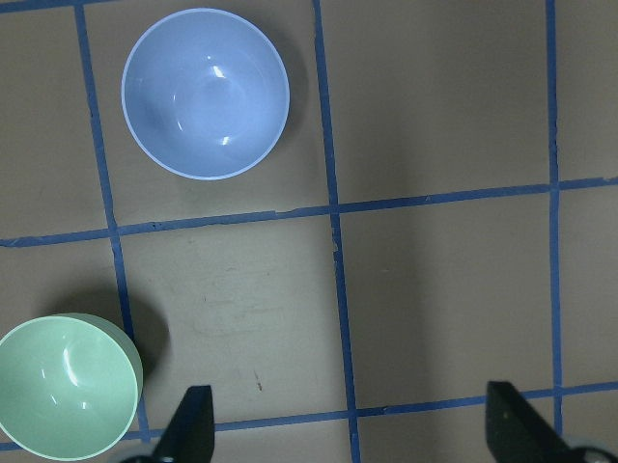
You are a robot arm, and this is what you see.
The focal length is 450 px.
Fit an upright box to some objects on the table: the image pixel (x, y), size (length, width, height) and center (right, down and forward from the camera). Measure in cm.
blue bowl: [206, 94], [14.8, 14.7, 6.2], [-9.4, -12.8, 43.9] cm

